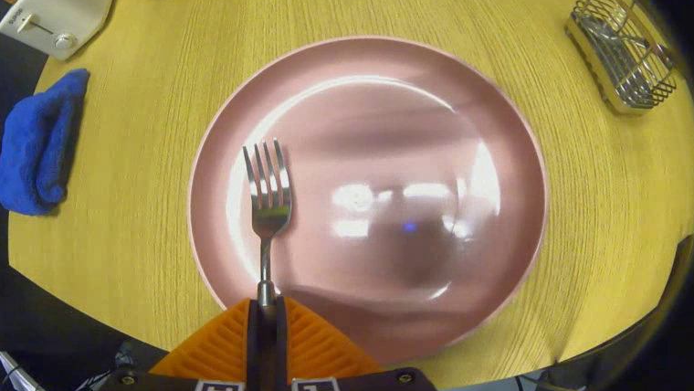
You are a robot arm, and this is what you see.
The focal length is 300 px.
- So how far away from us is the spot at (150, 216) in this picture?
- Approx. 20.2 centimeters
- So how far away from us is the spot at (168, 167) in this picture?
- Approx. 20.5 centimeters
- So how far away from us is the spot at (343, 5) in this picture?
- Approx. 20.1 centimeters
